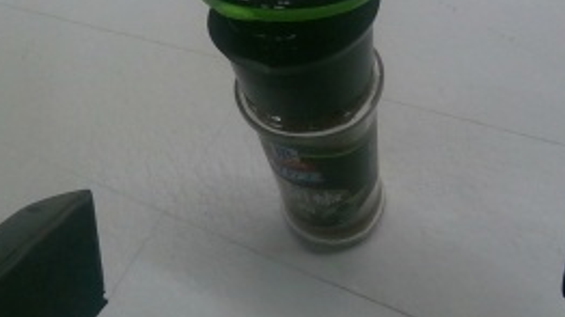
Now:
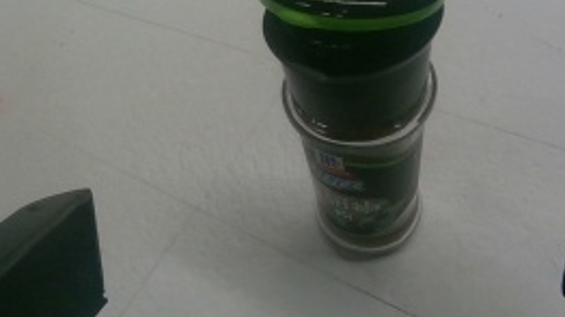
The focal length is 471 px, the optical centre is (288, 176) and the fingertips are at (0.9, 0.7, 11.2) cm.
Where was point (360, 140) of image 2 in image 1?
[312, 131]
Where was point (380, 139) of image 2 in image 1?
[332, 128]
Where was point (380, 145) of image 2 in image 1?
[332, 134]
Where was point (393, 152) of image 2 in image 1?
[346, 140]
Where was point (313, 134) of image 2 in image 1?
[267, 128]
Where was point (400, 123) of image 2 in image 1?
[349, 111]
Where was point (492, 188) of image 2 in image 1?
[453, 175]
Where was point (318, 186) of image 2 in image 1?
[279, 181]
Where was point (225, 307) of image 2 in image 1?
[197, 308]
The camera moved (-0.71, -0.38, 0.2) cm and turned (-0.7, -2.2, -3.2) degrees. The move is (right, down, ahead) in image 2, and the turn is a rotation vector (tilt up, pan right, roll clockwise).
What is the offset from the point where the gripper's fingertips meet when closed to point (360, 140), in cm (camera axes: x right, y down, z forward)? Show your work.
Match in image 1: (312, 131)
Lens distortion: small
Without the rotation = (312, 131) rotated by (0.7, 2.2, 3.2) degrees = (333, 127)
Disparity in x = 333 - 360 = -27 px
Pixels from centre = 333 - 288 = 45 px
Depth = (focal length · move right - pixels from centre · move ahead) / disparity = (471 · (-0.71) - 45 · 0.2) / (-27) = (-334.41 - 9) / (-27) = -343.41 / (-27) = 12.7 cm
Right of the camera = (x - centre x) · depth / focal length = (360 - 288) · 12.7 / 471 = 1.9 cm
Down from the camera = (y - centre y) · depth / focal length = (140 - 176) · 12.7 / 471 = -1.0 cm
Offset = (right, down, depth) - fingertips = (1.9, -1.0, 12.7) - (0.9, 0.7, 11.2) = (1.0, -1.7, 1.5) cm
Would the fingertips close on that exact spot? no
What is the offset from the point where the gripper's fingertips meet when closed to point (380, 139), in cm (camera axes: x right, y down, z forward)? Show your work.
Match in image 1: (332, 128)
Lens distortion: small
Without the rotation = (332, 128) rotated by (0.7, 2.2, 3.2) degrees = (353, 125)
Disparity in x = 353 - 380 = -27 px
Pixels from centre = 353 - 288 = 65 px
Depth = (focal length · move right - pixels from centre · move ahead) / disparity = (471 · (-0.71) - 65 · 0.2) / (-27) = (-334.41 - 13) / (-27) = -347.41 / (-27) = 12.9 cm
Right of the camera = (x - centre x) · depth / focal length = (380 - 288) · 12.9 / 471 = 2.5 cm
Down from the camera = (y - centre y) · depth / focal length = (139 - 176) · 12.9 / 471 = -1.0 cm
Offset = (right, down, depth) - fingertips = (2.5, -1.0, 12.9) - (0.9, 0.7, 11.2) = (1.6, -1.7, 1.7) cm
Would the fingertips close on that exact spot? no
